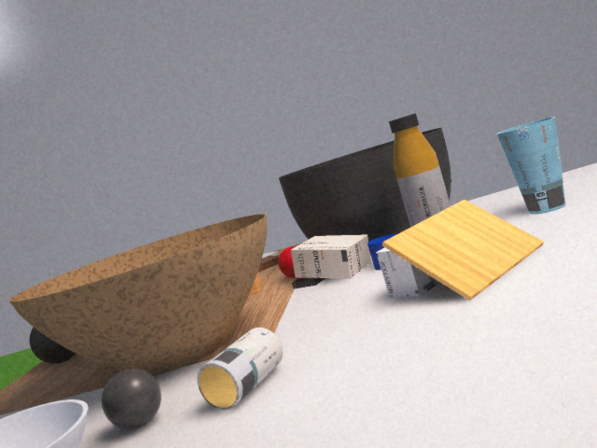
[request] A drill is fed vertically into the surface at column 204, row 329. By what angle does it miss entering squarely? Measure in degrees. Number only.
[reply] 49
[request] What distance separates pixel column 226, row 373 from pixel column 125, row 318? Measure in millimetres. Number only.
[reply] 112
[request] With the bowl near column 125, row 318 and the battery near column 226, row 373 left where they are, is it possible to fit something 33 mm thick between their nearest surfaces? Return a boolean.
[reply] True
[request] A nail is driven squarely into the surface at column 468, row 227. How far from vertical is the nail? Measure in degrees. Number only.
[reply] 37
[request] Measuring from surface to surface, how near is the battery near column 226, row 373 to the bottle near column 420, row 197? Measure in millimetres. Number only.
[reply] 257
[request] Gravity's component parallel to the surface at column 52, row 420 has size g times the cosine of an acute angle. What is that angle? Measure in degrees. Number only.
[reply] 32
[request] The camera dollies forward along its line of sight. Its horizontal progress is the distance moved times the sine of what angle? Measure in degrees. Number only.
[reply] 84
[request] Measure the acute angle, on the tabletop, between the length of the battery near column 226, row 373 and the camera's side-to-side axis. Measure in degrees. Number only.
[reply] 62
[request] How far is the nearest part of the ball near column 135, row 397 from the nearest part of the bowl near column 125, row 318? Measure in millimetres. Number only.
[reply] 46
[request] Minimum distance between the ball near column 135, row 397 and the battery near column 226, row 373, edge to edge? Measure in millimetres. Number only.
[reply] 30
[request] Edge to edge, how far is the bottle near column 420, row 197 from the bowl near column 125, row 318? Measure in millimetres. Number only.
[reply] 156
